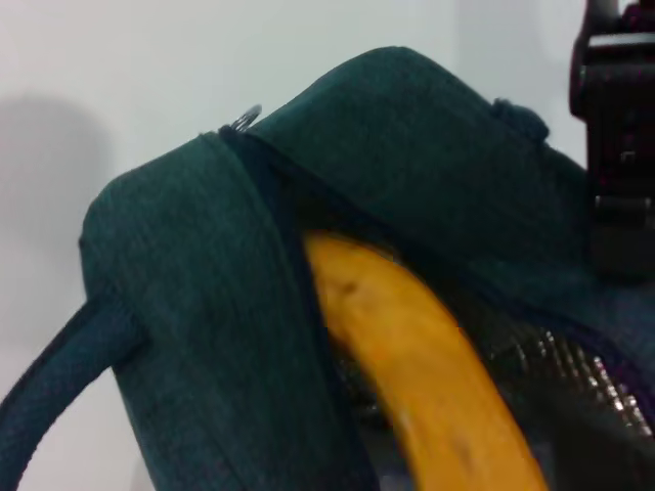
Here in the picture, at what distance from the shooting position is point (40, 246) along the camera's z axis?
328 mm

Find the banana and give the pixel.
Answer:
[420, 378]

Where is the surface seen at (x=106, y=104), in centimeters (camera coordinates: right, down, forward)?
(-12.8, -8.0, 35.3)

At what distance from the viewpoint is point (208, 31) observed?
36.9 centimetres

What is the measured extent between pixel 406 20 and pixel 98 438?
289 millimetres

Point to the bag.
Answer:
(410, 143)

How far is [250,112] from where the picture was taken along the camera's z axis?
13.86 inches

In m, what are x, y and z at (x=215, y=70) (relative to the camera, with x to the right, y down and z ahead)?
(-0.069, -0.103, 0.361)

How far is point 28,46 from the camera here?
1.174ft

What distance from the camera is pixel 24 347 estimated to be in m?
0.314

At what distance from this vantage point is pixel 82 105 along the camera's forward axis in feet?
1.154

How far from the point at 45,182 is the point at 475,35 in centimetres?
26.0

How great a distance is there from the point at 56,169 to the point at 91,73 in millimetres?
61

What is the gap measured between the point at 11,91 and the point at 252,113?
0.134 metres

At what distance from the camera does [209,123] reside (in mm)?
353

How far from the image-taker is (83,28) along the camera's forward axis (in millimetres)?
367
